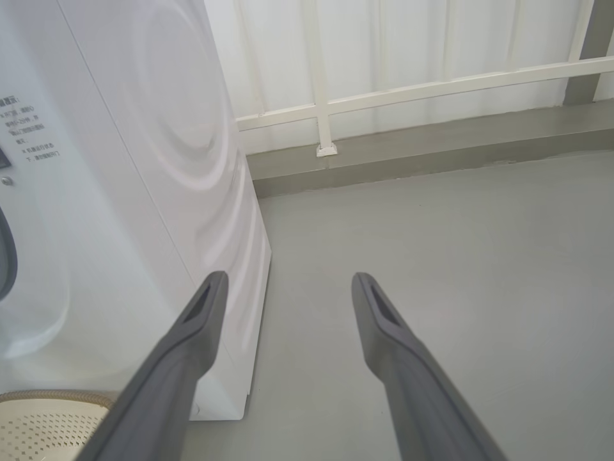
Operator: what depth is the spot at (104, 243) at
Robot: about 273 millimetres
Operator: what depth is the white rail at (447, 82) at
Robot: about 1113 millimetres
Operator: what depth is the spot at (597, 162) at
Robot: about 1003 millimetres
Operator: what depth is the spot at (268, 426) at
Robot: about 479 millimetres
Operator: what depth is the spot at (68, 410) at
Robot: about 430 millimetres
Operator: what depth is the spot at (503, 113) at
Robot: about 1259 millimetres
